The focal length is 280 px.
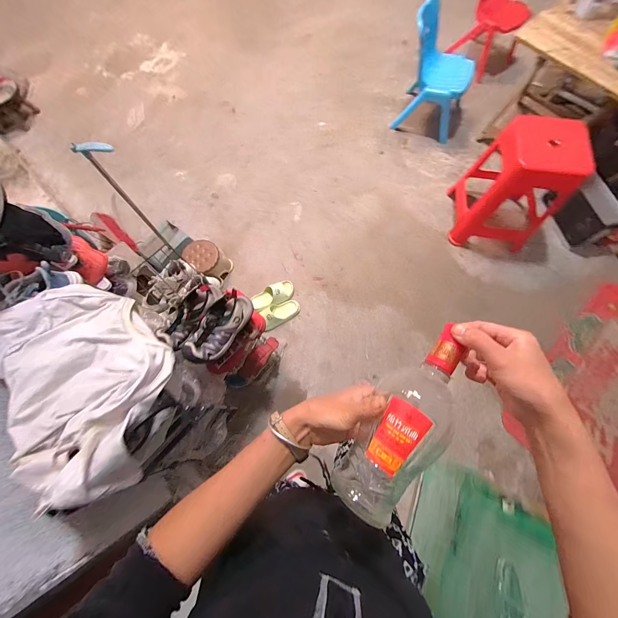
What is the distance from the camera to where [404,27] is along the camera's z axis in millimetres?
2038

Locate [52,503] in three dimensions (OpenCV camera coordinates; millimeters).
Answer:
(-444, 336, 477)

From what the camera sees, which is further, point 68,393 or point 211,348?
point 211,348

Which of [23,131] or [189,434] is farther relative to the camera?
[23,131]

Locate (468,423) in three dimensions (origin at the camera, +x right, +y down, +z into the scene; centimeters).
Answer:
(73.2, 52.5, 126.4)

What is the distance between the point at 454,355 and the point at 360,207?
1.43 meters

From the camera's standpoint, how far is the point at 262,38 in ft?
6.40

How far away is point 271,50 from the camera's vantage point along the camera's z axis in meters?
1.90

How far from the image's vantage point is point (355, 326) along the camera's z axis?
1382 millimetres

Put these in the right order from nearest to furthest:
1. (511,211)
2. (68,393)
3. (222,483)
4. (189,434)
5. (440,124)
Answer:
1. (222,483)
2. (68,393)
3. (189,434)
4. (511,211)
5. (440,124)

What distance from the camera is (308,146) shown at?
1672 mm

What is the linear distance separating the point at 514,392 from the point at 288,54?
8.027ft

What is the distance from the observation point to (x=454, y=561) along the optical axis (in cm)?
74.7

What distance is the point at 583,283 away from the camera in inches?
57.47

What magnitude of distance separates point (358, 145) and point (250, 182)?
2.280 ft

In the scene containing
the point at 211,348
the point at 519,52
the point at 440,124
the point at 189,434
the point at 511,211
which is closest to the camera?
the point at 211,348

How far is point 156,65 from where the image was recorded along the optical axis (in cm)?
174.4

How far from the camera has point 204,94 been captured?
5.777 ft

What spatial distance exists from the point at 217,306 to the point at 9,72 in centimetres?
204.8

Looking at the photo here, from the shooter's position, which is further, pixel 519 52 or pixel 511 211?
pixel 519 52

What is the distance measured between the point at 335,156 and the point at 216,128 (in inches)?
29.90

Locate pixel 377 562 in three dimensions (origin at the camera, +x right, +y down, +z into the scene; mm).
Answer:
(83, 308, 335)

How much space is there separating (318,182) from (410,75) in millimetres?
1103
